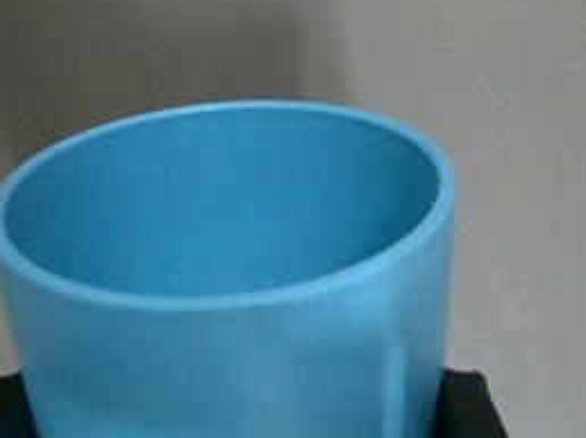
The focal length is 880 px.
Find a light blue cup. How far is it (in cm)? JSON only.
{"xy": [223, 273], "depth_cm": 18.8}
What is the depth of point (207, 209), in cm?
18.5
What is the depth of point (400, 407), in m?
0.136
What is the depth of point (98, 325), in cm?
12.0
